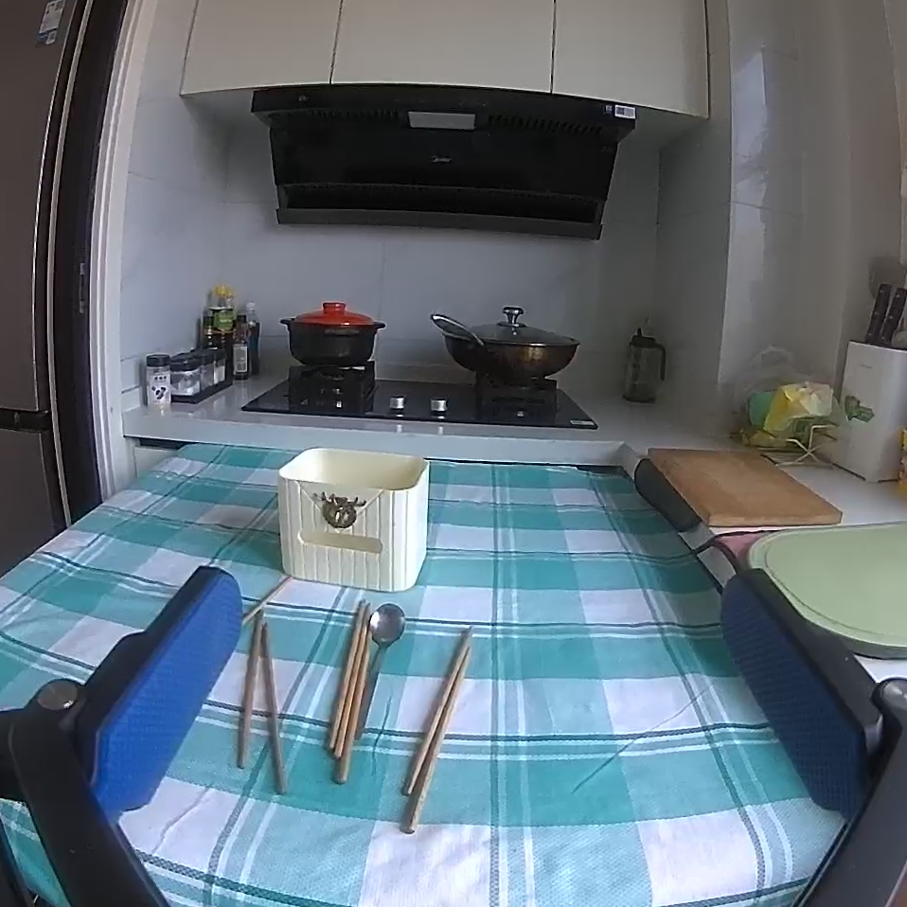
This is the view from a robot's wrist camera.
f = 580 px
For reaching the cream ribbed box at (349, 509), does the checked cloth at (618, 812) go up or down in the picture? up
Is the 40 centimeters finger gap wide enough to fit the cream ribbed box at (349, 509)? yes
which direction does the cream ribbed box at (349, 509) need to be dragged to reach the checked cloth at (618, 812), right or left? right
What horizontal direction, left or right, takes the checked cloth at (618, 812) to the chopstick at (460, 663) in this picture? left
